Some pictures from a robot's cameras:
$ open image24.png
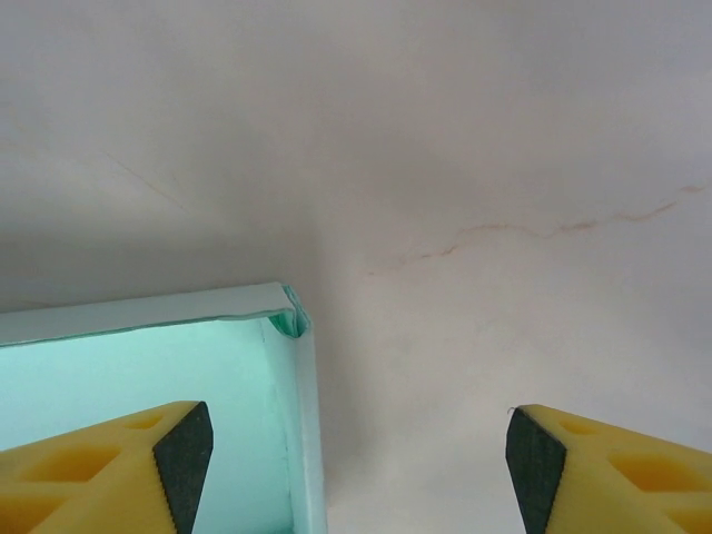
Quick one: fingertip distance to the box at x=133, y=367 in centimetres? About 8.3 cm
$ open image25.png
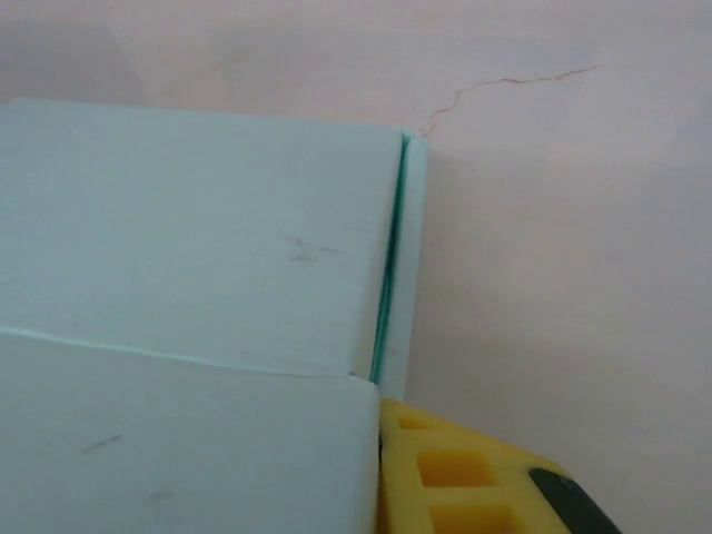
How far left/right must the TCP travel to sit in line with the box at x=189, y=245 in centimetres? Left: 4.1 cm
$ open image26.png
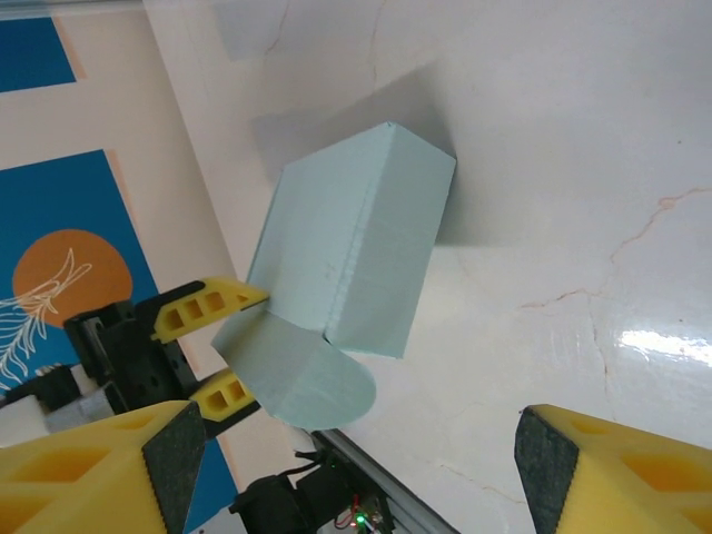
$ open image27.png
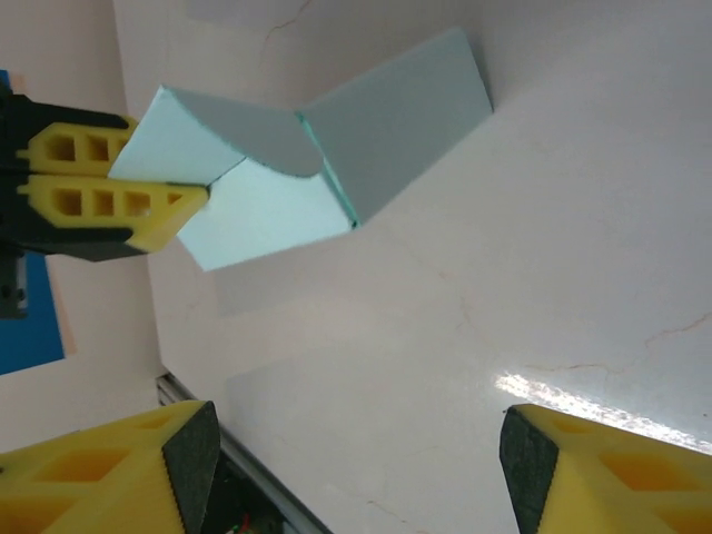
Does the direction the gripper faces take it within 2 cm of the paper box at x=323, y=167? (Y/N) N
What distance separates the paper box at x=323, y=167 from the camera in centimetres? About 13.5 cm
